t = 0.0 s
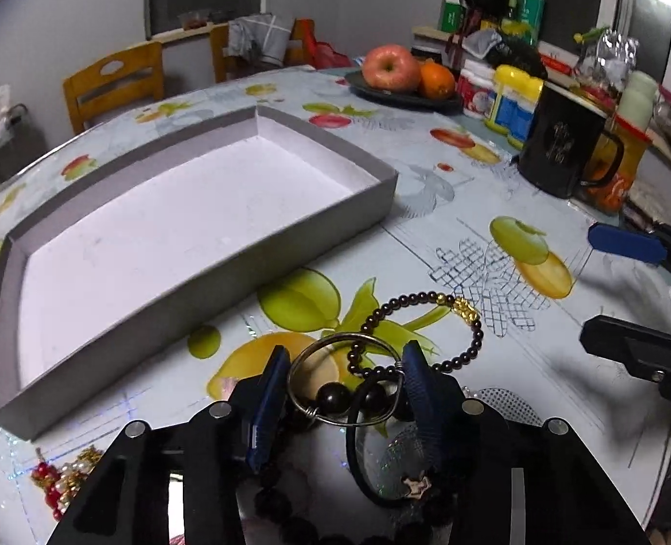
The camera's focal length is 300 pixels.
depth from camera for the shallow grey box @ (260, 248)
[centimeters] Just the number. 13.9
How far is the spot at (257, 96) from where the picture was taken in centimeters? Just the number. 42.5
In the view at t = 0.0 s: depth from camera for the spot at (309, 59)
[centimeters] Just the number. 99.1
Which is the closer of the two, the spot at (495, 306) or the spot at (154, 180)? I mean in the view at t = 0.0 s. spot at (495, 306)
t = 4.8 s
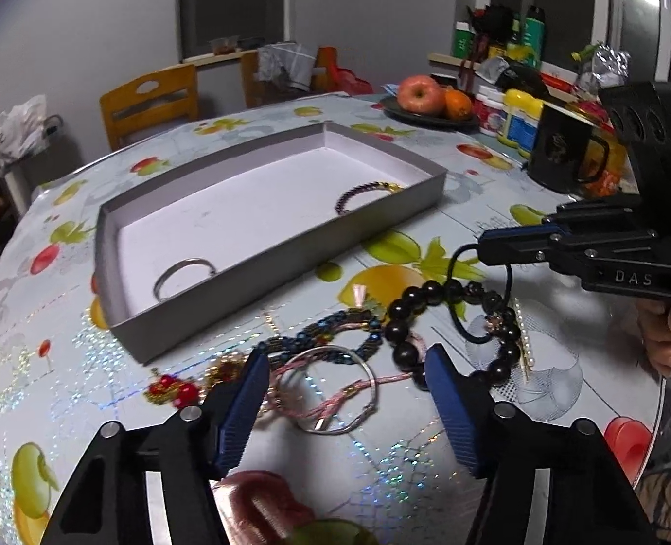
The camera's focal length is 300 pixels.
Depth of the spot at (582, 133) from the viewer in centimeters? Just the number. 26.0
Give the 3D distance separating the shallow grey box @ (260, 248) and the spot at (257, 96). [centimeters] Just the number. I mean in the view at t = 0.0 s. 41.2
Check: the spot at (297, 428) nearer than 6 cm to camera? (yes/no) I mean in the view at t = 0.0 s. No.
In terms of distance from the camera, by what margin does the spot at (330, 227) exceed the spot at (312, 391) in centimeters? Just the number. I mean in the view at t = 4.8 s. 4.9
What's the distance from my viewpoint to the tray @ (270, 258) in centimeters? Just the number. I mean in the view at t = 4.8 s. 17.5
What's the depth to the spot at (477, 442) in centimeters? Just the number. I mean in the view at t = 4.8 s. 6.2
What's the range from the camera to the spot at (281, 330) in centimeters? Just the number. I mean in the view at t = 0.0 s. 14.8
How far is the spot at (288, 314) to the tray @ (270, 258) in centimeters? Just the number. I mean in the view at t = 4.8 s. 3.7
